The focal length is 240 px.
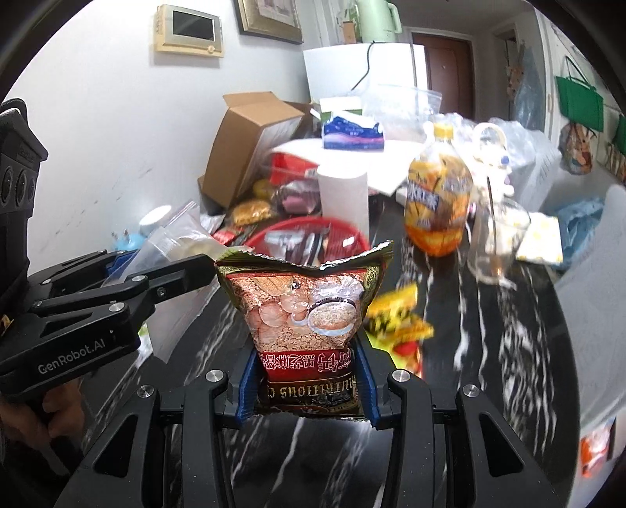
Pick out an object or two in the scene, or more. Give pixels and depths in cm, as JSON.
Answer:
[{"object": "white paper-towel roll", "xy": [344, 199], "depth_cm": 33.1}, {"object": "yellow cap", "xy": [443, 132], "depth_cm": 24.7}]

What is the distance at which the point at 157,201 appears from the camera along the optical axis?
43.0 cm

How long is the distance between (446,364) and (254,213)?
0.436m

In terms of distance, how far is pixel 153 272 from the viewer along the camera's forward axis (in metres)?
0.101

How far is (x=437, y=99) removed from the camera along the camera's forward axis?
0.444 m

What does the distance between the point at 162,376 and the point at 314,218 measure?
31.8 cm

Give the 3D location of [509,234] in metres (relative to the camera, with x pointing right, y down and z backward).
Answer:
(0.258, -0.041, -0.226)

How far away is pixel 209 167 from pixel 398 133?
0.485m

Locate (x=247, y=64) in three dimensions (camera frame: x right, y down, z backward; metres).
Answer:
(-0.199, -0.663, -0.563)

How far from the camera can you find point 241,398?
68mm

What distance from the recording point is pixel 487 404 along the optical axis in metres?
0.051

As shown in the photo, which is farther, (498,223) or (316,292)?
(498,223)

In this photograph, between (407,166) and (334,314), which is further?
(407,166)

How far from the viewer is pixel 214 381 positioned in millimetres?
71

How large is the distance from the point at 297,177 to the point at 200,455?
0.524m

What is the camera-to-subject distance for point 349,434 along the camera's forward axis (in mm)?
187

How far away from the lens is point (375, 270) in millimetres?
94

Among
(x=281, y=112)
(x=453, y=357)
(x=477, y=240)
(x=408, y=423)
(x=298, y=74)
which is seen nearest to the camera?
(x=408, y=423)
